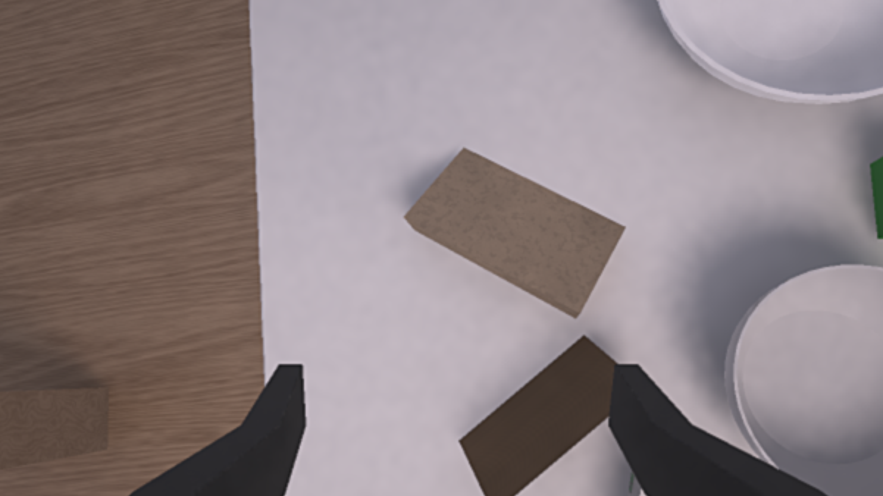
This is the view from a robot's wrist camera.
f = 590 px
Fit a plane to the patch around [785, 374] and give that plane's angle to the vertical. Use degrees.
Approximately 90 degrees
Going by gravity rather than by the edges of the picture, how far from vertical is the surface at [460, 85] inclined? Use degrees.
Approximately 90 degrees
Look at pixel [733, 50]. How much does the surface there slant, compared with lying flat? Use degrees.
Approximately 10 degrees
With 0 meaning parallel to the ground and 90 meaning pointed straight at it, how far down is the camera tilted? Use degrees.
Approximately 76 degrees
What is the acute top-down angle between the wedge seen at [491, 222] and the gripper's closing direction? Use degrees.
Approximately 31 degrees
